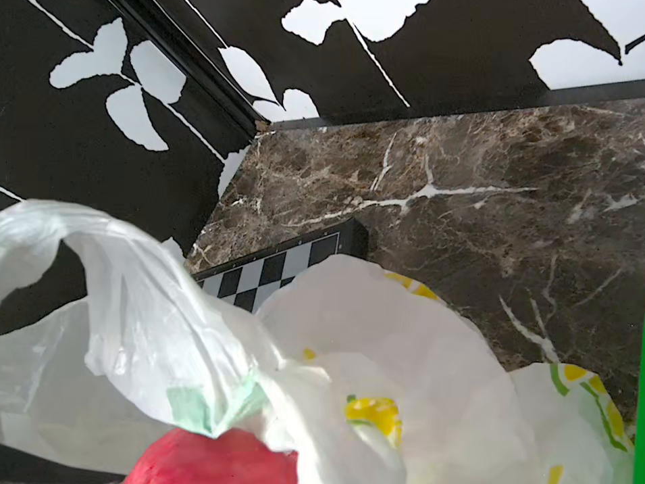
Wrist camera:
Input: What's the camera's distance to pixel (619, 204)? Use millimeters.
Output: 297
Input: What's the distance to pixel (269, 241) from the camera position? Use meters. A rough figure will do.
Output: 0.54
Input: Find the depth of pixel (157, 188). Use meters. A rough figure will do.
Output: 0.67
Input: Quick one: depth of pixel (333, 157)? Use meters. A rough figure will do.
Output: 0.54
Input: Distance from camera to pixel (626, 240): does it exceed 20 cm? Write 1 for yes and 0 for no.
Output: 1
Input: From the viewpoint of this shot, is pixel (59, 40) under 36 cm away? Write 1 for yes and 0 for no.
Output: 0
